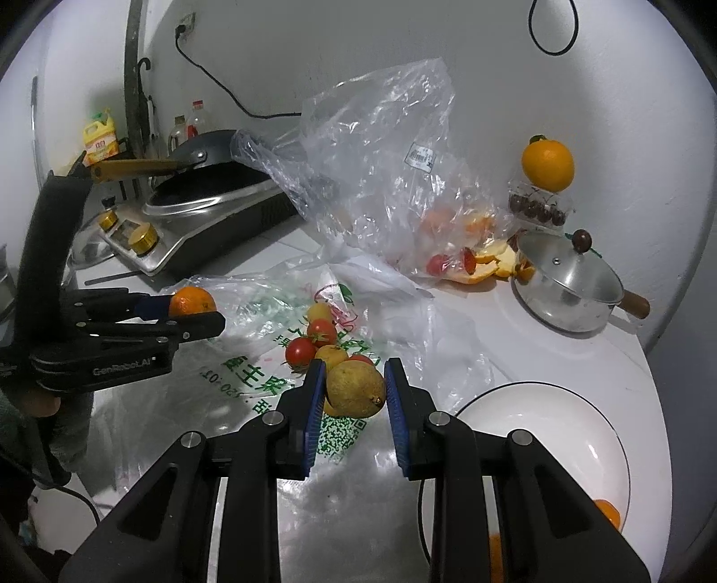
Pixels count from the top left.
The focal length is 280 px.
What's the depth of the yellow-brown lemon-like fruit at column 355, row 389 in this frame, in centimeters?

I'd estimate 10.4 centimeters.

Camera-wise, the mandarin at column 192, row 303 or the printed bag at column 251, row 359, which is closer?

The mandarin is nearer.

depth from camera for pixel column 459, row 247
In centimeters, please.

31.8 centimeters.

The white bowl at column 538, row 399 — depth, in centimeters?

Approximately 17.2 centimeters.

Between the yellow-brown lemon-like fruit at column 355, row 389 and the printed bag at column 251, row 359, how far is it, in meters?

Approximately 0.165 meters.

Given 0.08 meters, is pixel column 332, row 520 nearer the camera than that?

No

